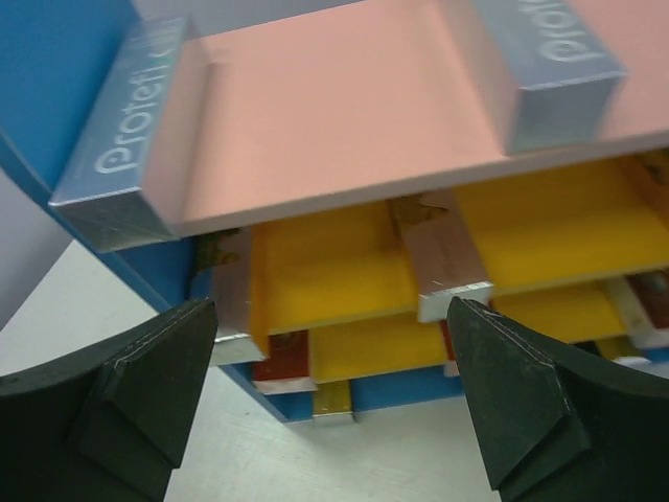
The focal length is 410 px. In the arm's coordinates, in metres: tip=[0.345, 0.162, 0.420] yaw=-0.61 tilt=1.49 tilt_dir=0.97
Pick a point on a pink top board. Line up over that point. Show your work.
Pink top board: at (347, 105)
Spot straight below the gripper: (384, 470)
Gap right in the image ~ 0.009 m (measured in the arm's xy plane; from this camera angle, the point appears left of the landing spot)
Gap up in the image ~ 0.148 m
Image right, in the arm's axes = (cos(yaw), sin(yaw)) = (cos(-0.61), sin(-0.61)) = (0.820, -0.573)
Image up, in the arm's axes = (-sin(yaw), cos(yaw)) = (0.573, 0.820)
Move = gap right * image right + gap up * image up = 0.009 * (0.820, -0.573) + 0.148 * (0.573, 0.820) = (0.092, 0.116) m
New position = tip + move = (0.345, 0.162) + (0.092, 0.116) = (0.437, 0.278) m
Length of the move = sqrt(0.092**2 + 0.116**2) = 0.148 m
Lined up before moving (within 0.02 m)? 0.148 >= 0.02, so no
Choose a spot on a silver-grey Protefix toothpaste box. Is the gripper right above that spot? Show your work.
Silver-grey Protefix toothpaste box: at (121, 187)
Spot straight below the gripper: (384, 470)
Gap right in the image ~ -0.092 m
Gap up in the image ~ 0.058 m
Image right, in the arm's axes = (cos(yaw), sin(yaw)) = (cos(-0.61), sin(-0.61)) = (0.820, -0.573)
Image up, in the arm's axes = (-sin(yaw), cos(yaw)) = (0.573, 0.820)
Move = gap right * image right + gap up * image up = -0.092 * (0.820, -0.573) + 0.058 * (0.573, 0.820) = (-0.042, 0.100) m
New position = tip + move = (0.345, 0.162) + (-0.042, 0.100) = (0.303, 0.262) m
Length of the move = sqrt((-0.042)**2 + 0.100**2) = 0.108 m
Lined up (within 0.02 m)? 0.108 >= 0.02, so no
